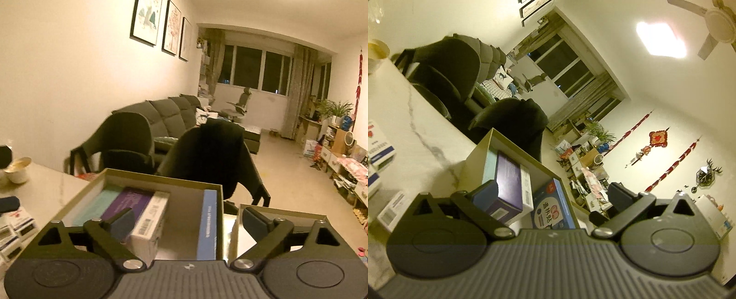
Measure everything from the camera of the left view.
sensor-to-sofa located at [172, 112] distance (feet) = 7.0
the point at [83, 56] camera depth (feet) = 3.0
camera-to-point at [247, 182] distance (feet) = 2.8
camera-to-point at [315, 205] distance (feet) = 5.5
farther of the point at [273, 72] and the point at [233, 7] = point at [273, 72]
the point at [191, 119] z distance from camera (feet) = 8.7
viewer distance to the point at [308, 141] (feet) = 10.1
